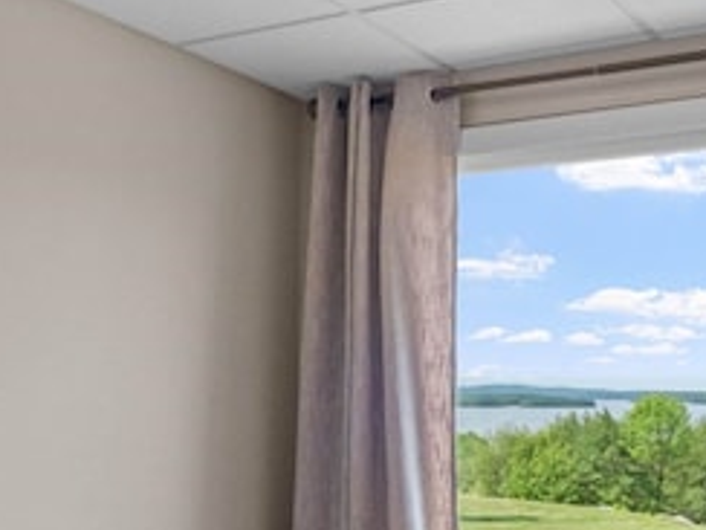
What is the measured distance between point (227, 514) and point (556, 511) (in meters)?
1.10

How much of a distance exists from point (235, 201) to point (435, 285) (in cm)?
74

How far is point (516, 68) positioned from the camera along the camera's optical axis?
3.22 m

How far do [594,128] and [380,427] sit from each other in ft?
3.87

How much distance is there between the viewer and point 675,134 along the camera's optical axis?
3027 mm

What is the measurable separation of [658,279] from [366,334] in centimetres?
96

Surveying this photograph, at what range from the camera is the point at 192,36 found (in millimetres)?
3139

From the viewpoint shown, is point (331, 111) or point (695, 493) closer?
point (695, 493)

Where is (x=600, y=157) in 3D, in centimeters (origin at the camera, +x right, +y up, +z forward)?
(81, 35, 321)

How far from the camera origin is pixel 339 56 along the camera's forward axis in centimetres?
322

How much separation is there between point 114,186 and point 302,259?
32.8 inches

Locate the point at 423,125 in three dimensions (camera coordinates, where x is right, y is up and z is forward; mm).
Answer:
(240, 441, 3278)

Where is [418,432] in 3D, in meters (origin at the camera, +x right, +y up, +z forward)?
(0.21, -0.54, 3.14)

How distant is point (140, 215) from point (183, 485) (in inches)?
32.9

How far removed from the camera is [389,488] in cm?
313

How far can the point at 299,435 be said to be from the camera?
11.0 feet

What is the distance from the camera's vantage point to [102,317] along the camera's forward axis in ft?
9.68

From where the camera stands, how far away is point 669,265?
3072 millimetres

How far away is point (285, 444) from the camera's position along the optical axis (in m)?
3.53
